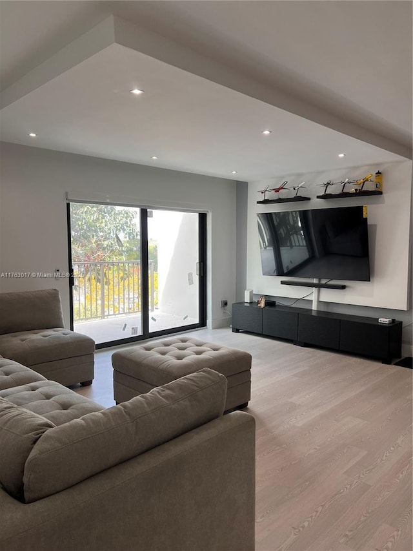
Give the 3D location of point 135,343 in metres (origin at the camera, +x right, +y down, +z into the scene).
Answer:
(-0.94, 0.89, 5.50)

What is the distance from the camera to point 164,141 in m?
3.90

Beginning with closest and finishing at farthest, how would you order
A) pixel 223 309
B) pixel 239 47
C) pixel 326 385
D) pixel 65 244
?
pixel 239 47 < pixel 326 385 < pixel 65 244 < pixel 223 309

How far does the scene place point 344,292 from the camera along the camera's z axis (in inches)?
215

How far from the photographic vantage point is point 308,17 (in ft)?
6.91

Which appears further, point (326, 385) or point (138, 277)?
point (138, 277)

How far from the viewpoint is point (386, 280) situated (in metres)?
5.06

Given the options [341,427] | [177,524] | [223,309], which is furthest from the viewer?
[223,309]

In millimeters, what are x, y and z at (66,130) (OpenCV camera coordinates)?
(-1191, -1232, 3559)

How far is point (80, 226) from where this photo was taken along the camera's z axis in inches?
195

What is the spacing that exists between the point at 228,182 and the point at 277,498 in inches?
201

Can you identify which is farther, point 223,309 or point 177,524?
point 223,309

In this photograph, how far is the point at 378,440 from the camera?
2889mm

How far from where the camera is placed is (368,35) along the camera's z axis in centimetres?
228

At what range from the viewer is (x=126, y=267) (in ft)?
18.1

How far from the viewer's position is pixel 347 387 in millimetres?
3922

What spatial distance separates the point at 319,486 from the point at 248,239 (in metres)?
4.61

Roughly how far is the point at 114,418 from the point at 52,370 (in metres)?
2.52

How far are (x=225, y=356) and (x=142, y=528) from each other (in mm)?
2051

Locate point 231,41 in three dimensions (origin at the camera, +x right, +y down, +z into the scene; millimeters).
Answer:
(145, -1326, 2381)

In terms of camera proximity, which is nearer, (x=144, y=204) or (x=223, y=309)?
(x=144, y=204)

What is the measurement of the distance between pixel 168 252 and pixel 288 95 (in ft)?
10.9

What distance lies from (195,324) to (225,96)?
426cm
